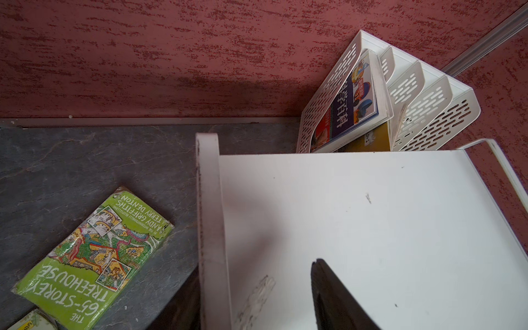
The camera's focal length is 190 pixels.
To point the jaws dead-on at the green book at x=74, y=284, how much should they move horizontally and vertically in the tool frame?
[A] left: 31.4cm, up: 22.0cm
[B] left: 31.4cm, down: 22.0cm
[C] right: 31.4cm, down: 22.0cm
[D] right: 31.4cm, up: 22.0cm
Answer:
[B] left: 31.4cm, down: 22.0cm
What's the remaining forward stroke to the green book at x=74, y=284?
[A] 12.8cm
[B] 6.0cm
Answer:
[A] 12.8cm
